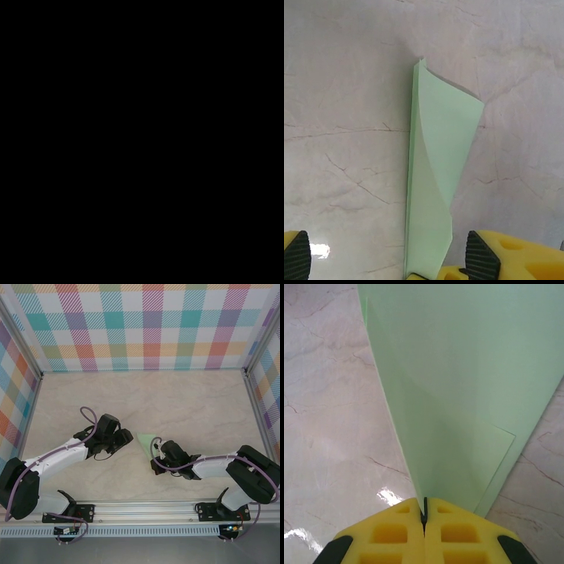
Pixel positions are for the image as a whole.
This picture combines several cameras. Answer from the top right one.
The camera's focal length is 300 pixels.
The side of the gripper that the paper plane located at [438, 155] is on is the right.
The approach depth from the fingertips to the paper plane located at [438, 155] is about 126 millimeters.
